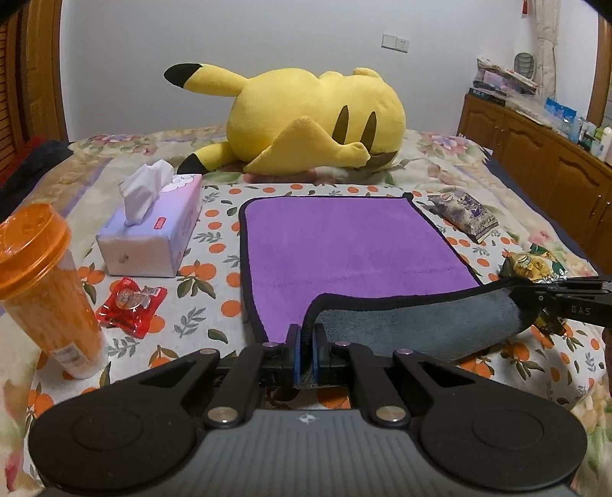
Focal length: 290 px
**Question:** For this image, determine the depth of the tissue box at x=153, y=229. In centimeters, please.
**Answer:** I'd say 25.3 cm.

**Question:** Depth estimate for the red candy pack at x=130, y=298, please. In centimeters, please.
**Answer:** 23.4 cm from the camera.

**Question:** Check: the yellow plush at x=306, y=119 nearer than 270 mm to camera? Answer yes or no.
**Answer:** No.

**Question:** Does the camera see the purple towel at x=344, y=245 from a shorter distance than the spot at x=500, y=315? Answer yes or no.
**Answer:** No.

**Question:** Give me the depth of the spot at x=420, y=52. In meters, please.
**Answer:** Close to 1.266 m.

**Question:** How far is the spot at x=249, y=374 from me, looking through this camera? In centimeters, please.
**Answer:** The spot at x=249, y=374 sits about 7.9 cm away.

